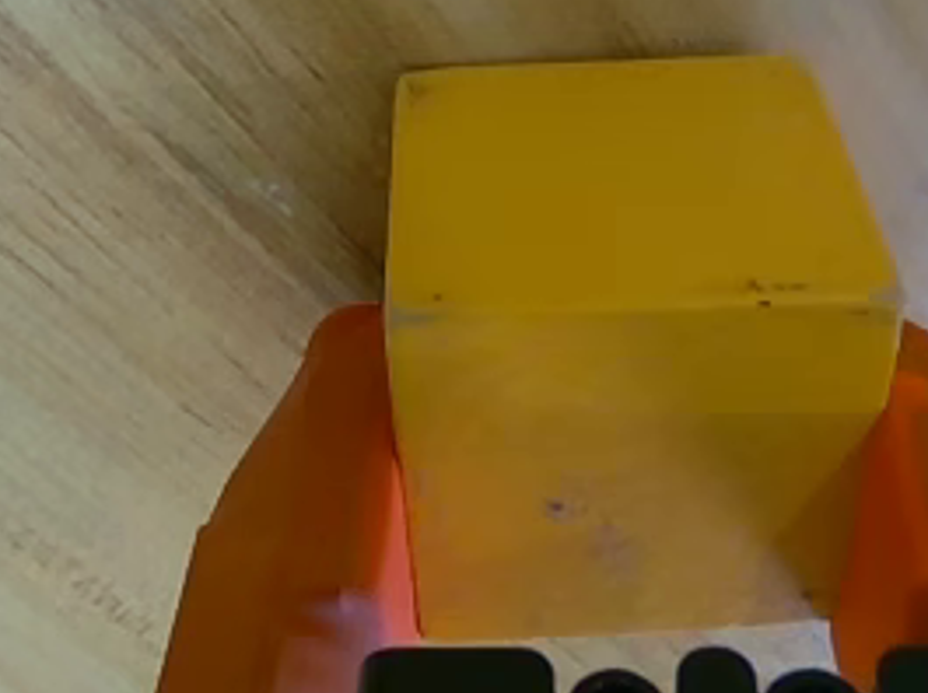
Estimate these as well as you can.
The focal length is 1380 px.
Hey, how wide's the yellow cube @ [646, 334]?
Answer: approximately 1.6 inches
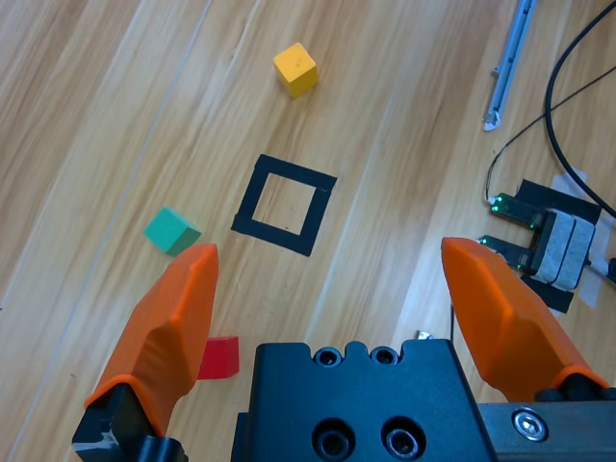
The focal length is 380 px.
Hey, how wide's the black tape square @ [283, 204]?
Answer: approximately 3.9 inches
